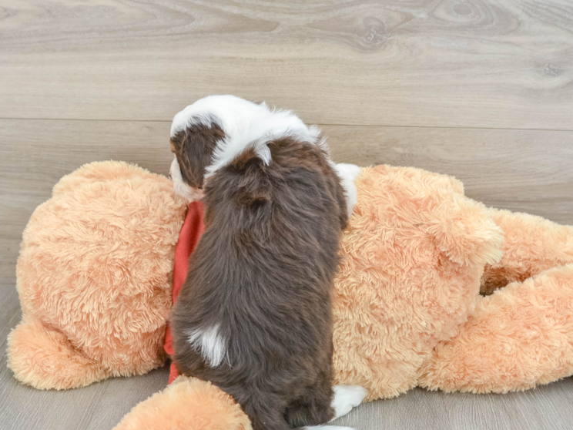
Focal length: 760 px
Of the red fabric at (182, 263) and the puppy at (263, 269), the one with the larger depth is the red fabric.
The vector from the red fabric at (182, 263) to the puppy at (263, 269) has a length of 10 centimetres.
